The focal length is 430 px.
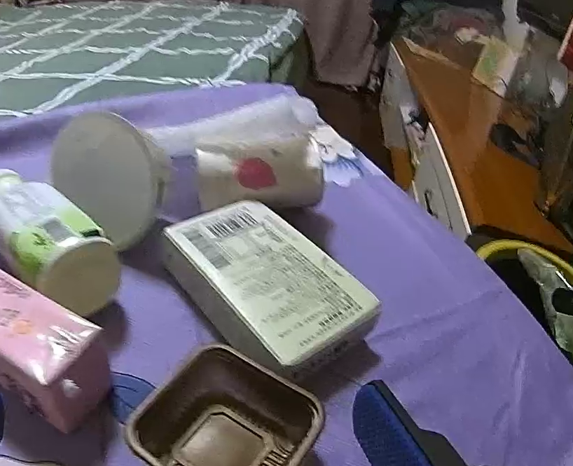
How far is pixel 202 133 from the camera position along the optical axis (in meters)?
0.296

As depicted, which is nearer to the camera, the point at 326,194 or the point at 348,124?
the point at 326,194

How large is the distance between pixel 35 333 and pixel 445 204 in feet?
2.910

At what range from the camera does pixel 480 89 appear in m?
1.515

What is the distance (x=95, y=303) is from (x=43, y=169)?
0.194 m

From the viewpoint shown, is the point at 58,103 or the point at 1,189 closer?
the point at 1,189

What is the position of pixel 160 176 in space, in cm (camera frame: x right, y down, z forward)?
(-7.8, -3.6, 26.2)

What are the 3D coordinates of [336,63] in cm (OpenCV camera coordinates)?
(39.4, -115.9, 282.7)

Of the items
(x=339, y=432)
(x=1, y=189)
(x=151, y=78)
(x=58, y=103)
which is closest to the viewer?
(x=339, y=432)

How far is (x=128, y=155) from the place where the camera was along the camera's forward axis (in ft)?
0.823

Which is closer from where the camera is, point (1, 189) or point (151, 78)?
point (1, 189)

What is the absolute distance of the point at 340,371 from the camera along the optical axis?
23.3 centimetres

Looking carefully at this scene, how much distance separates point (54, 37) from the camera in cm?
144.5

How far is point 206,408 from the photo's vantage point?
18.8 cm

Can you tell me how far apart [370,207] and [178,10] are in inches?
75.73

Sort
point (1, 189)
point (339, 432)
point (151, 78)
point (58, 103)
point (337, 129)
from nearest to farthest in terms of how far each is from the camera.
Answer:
1. point (339, 432)
2. point (1, 189)
3. point (58, 103)
4. point (151, 78)
5. point (337, 129)

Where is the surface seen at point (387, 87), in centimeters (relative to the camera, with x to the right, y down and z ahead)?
(52.8, -70.8, 202.4)

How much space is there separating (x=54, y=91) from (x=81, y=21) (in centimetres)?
104.4

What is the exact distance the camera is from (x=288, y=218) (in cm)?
33.8

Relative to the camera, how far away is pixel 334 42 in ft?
9.014

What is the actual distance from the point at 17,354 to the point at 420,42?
216.4 cm

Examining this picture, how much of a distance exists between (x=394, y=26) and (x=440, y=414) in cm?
232.3

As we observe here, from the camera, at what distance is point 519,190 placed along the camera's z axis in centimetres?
87.3
